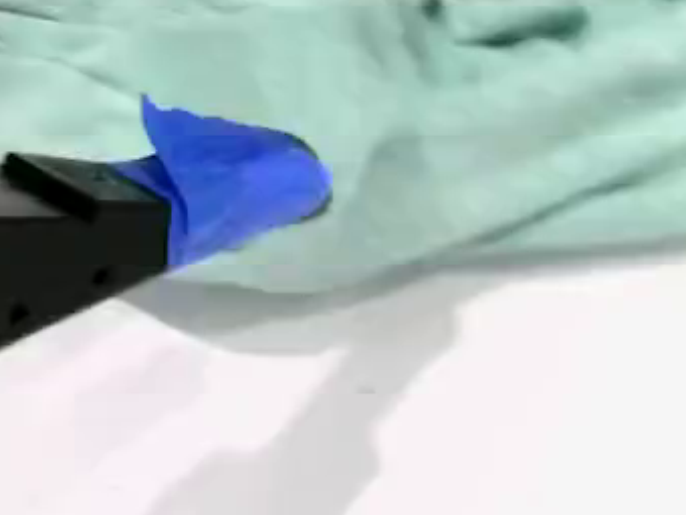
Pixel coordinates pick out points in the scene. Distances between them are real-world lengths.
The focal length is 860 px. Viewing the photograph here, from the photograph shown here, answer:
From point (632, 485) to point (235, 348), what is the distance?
93 mm

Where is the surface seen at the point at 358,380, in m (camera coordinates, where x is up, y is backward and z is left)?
(-0.030, -0.196, -0.004)

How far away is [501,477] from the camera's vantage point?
17.7 centimetres

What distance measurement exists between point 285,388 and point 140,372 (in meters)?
0.036

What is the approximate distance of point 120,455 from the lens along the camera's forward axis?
0.199 metres

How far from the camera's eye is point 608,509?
169 millimetres

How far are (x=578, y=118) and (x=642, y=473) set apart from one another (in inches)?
3.47

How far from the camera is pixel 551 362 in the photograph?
7.35 inches

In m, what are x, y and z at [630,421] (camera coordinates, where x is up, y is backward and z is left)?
(-0.036, -0.176, -0.058)

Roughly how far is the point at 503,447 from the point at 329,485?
36 mm

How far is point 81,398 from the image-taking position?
8.26 inches

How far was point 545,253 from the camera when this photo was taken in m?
0.202

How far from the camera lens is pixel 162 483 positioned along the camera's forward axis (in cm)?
19.3

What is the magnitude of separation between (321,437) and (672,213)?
96mm

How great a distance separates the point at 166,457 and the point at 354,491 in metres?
0.042

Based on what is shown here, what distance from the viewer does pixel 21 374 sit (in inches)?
8.57

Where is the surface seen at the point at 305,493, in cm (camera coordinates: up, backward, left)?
(-5.2, -18.5, 0.7)

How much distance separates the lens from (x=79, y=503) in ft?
0.642
